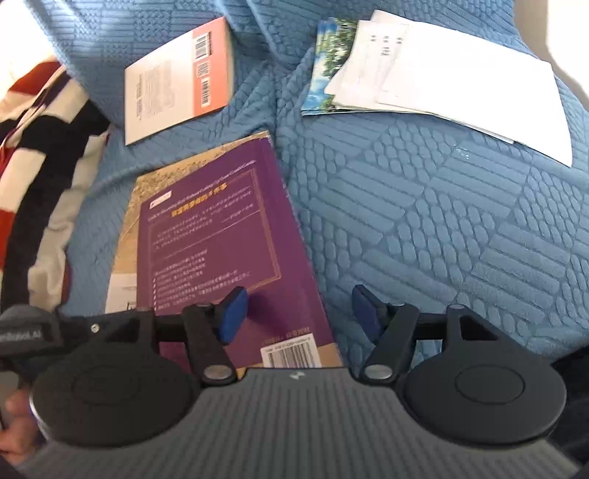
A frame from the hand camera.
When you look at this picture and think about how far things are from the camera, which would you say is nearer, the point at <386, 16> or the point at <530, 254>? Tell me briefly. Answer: The point at <530, 254> is in front.
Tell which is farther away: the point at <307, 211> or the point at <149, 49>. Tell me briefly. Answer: I'd go with the point at <149, 49>.
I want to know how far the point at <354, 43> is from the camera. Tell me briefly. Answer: It's roughly 27 cm from the lens.
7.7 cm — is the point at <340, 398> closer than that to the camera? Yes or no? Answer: yes
